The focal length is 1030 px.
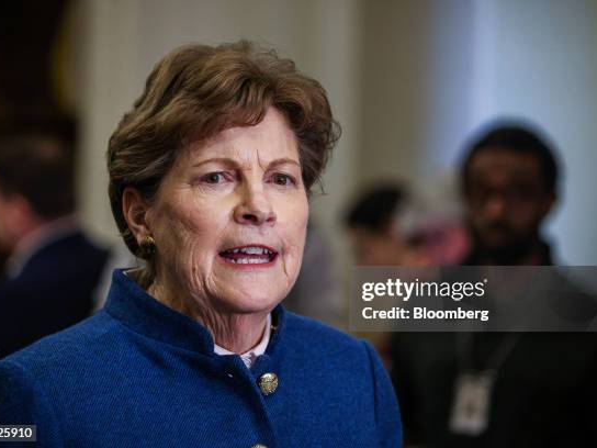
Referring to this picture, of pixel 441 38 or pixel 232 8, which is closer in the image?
pixel 232 8

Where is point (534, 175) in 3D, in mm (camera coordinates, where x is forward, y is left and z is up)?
(2474, -565, 117)

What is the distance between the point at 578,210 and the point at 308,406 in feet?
4.90

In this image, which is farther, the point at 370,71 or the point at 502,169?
the point at 370,71

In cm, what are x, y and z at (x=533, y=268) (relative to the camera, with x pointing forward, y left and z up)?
(222, -50, -10)

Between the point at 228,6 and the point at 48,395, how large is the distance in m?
2.66

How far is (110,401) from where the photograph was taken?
1.69 metres

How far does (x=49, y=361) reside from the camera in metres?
1.69

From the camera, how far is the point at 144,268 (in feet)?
6.31

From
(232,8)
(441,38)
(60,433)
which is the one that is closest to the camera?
(60,433)

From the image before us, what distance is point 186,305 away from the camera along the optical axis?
1.81 m

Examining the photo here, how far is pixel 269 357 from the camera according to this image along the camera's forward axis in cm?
185

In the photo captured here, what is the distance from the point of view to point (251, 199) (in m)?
1.73

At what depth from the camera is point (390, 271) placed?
209 centimetres

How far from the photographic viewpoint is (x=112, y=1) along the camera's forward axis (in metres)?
4.83

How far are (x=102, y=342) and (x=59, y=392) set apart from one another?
0.13m

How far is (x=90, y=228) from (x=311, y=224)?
1.21 meters

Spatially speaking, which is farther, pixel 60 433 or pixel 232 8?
pixel 232 8

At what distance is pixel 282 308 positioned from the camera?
1954mm

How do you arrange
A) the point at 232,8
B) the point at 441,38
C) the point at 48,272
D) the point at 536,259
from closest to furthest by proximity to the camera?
1. the point at 536,259
2. the point at 48,272
3. the point at 232,8
4. the point at 441,38

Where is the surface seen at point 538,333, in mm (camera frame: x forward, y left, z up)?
(2314, -535, -244)

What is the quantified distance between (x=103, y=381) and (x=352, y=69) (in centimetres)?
435

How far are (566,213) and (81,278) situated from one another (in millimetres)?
1462
